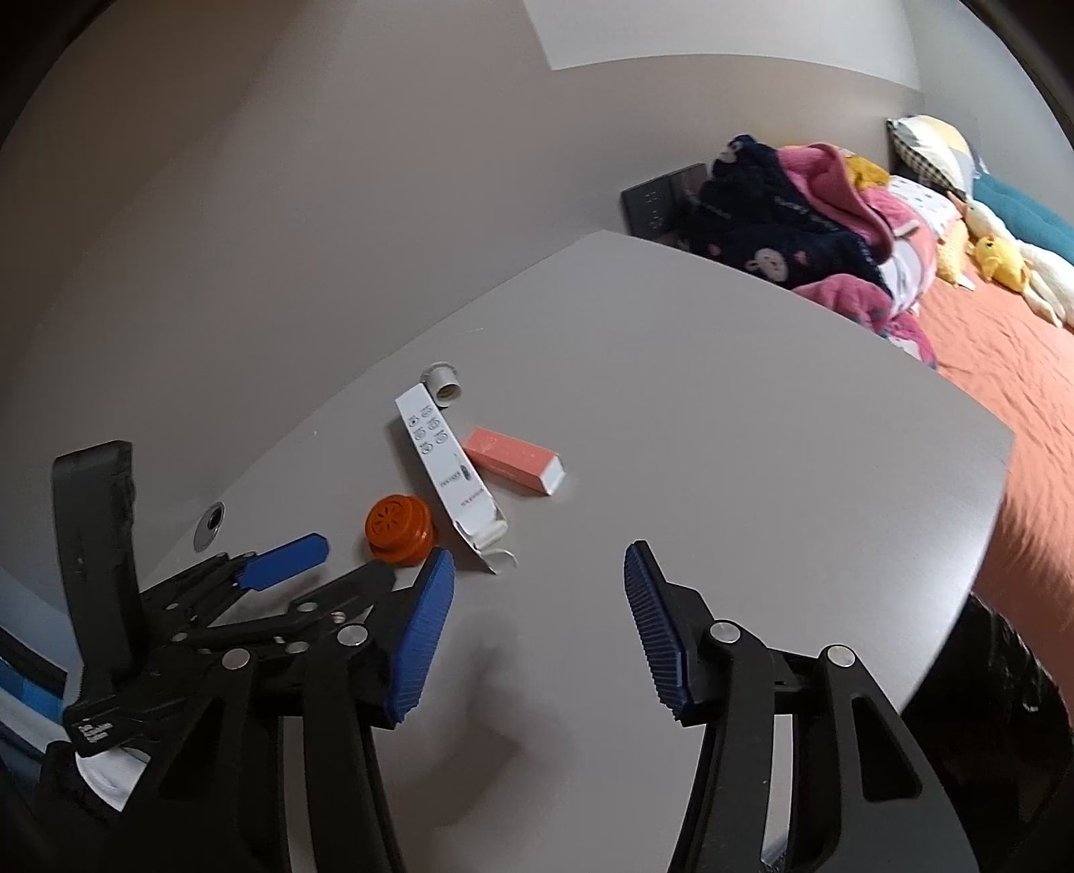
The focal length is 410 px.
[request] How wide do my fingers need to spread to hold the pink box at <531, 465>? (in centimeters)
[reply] 2.4 cm
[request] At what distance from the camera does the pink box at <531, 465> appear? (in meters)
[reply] 0.236 m
